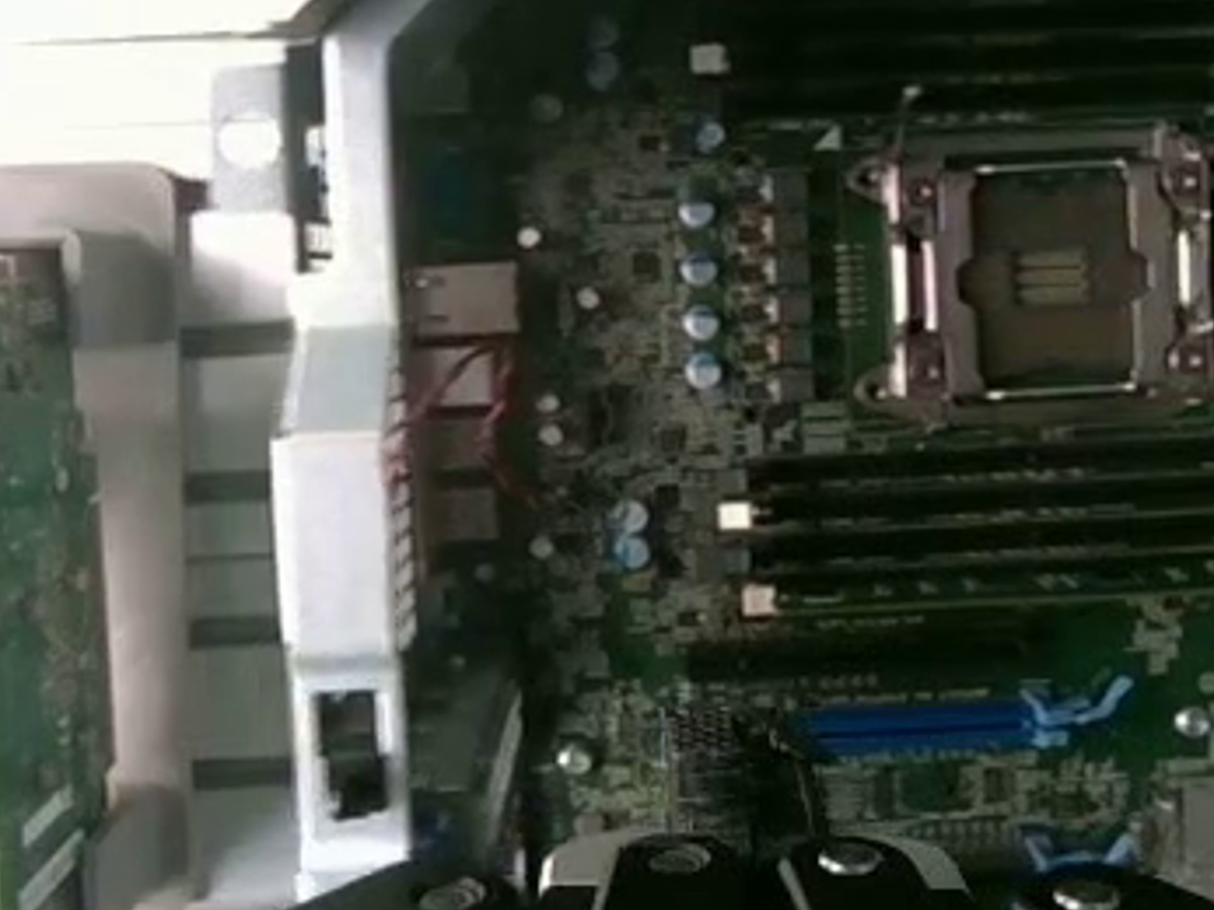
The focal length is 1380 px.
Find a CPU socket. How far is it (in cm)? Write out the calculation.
Pixel: (1047, 253)
Opposite edges: (889, 283), (1207, 268)
Span in the image = √((1207 − 889)² + (283 − 268)²) = 318 px
Actual span ≈ 8.4 cm
Distance = focal length × actual span ÷ span in the image = 1380 × 8.4 ÷ 318 = 36.5 cm
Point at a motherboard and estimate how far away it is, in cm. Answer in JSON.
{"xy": [1016, 418], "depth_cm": 36.0}
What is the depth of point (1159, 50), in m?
0.36
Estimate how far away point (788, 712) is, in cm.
36.3
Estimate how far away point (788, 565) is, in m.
0.35
